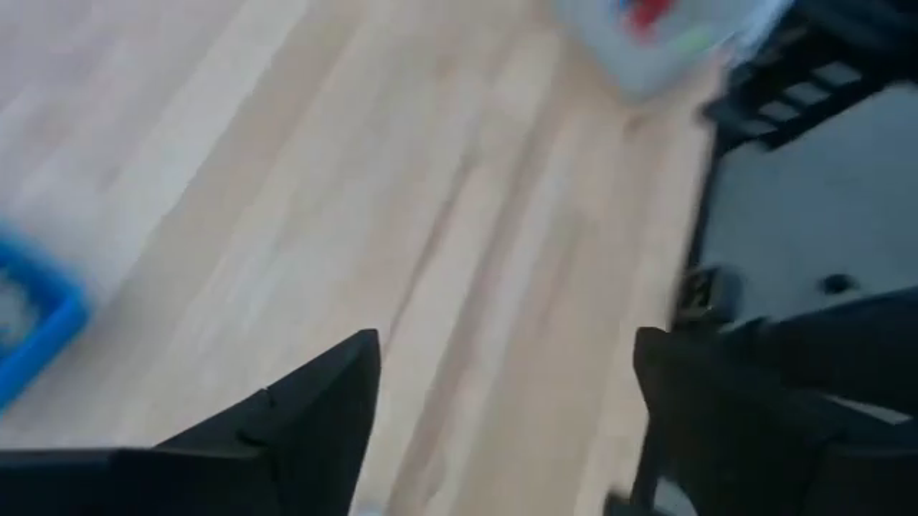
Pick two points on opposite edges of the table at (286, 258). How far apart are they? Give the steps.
Real span ≈ 50.7 cm
Endpoints: (59, 258), (682, 258)
Apparent span = 682 - 59 = 623 px
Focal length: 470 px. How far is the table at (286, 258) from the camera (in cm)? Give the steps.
Depth = focal length × real span / apparent span = 470 × 50.7 / 623 = 38.2 cm
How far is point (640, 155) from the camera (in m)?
0.467
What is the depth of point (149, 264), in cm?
33.4
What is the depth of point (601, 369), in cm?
39.3
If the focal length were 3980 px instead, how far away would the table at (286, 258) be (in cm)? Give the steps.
Depth = focal length × real span / apparent span = 3980 × 50.7 / 623 = 323.9 cm
